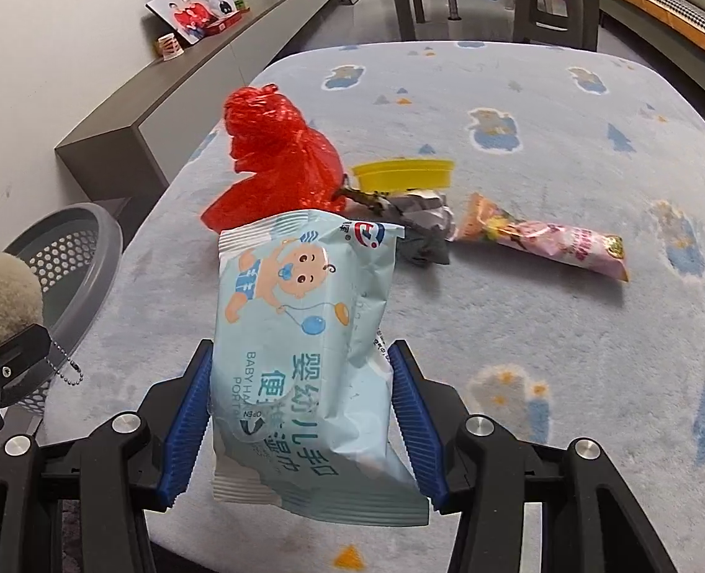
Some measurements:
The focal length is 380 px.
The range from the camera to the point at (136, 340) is 254 millimeters.
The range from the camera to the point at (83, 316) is 261 millimeters.
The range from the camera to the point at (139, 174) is 785 millimeters.
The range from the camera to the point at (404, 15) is 1113 millimeters.
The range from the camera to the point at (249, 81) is 1145 millimeters.
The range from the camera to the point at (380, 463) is 88 millimeters.
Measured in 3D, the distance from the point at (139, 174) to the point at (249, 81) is 590 millimeters.
